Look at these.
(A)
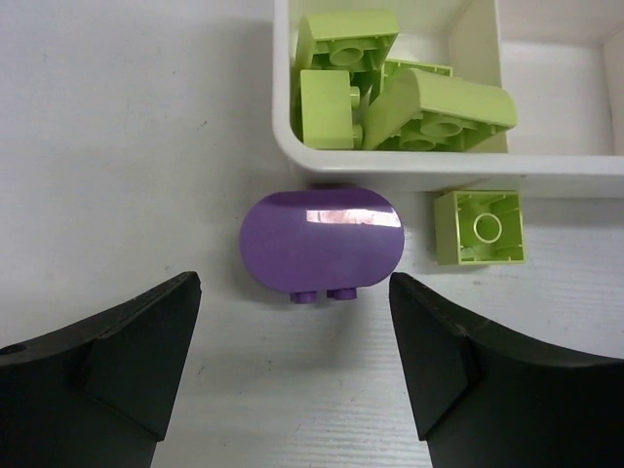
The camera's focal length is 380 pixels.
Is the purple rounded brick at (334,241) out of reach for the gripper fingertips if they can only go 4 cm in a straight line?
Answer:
nope
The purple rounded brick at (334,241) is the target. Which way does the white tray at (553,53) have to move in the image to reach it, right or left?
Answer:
left
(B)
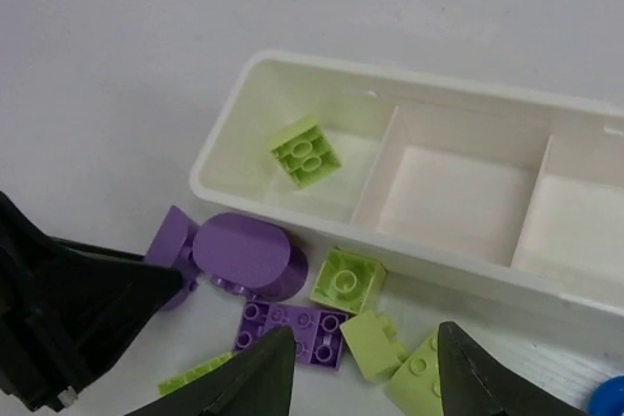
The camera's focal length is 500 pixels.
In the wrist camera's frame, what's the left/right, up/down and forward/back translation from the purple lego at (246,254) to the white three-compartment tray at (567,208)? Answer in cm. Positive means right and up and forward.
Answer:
(18.4, 2.6, 0.0)
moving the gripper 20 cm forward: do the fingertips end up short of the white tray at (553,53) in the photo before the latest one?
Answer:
nope
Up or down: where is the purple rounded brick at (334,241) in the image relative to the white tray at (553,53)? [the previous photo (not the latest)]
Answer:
down
